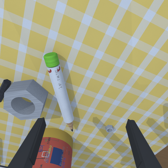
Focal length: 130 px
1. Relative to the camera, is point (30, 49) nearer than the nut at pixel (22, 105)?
yes
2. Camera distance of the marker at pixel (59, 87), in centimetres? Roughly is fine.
13 cm or so.
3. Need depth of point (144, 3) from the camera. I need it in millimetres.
Roughly 103 mm from the viewpoint.
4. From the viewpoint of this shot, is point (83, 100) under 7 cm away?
no
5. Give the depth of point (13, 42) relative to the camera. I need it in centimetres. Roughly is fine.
Close to 12 cm.
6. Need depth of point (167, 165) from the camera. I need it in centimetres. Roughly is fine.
I'd say 201 cm.
